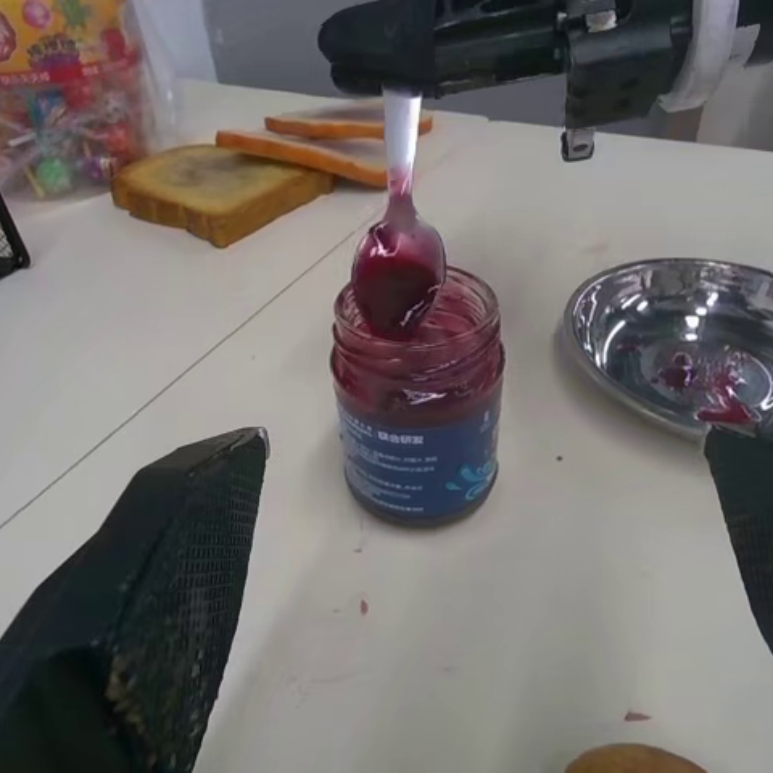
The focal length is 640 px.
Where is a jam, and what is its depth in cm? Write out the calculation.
Pixel: (419, 395)
Edges: (338, 409), (500, 389)
Apparent span = sqrt((500 - 338)^2 + (409 - 389)^2) = 163 px
Actual span: about 5.4 cm
Depth = focal length * actual span / apparent span = 640 * 5.4 / 163 = 21.2 cm
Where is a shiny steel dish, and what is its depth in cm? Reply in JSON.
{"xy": [701, 345], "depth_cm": 30.7}
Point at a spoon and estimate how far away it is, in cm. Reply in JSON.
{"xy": [400, 256], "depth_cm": 18.3}
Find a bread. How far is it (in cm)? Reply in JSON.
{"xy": [214, 192], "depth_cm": 43.5}
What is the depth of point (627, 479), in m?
0.249
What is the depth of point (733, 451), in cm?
9.2
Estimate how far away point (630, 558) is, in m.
0.221
